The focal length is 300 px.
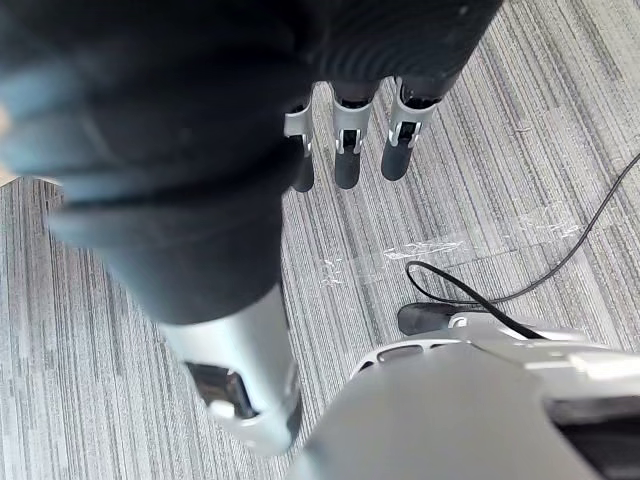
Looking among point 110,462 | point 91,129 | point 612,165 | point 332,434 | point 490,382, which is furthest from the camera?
point 110,462

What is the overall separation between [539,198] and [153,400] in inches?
36.92

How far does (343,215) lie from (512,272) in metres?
0.328

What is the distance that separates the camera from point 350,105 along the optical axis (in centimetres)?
14.4

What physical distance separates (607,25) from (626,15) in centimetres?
4.1

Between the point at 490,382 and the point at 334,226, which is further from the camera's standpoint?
the point at 334,226

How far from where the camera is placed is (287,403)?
112 mm

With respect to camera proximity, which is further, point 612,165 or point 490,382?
point 612,165

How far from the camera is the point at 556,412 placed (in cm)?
13.4

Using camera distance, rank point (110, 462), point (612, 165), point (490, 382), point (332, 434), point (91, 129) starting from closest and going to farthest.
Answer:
1. point (91, 129)
2. point (332, 434)
3. point (490, 382)
4. point (612, 165)
5. point (110, 462)

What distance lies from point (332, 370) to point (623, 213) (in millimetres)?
579

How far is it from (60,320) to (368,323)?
35.39 inches

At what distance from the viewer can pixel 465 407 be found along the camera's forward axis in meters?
0.116

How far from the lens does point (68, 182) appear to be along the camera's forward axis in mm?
57

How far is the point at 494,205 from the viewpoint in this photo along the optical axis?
1.832ft

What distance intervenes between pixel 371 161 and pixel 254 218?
25.07 inches

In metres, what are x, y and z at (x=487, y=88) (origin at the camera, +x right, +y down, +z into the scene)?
(0.344, -0.316, 0.589)

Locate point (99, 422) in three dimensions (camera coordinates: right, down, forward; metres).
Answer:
(-0.552, 0.450, 0.794)

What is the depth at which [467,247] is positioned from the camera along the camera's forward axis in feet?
1.850

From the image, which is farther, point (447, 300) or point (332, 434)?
point (447, 300)

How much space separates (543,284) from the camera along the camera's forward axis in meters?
0.522

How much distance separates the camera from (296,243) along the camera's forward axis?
2.213 feet

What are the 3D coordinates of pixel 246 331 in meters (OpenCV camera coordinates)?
(-0.013, 0.016, 0.061)
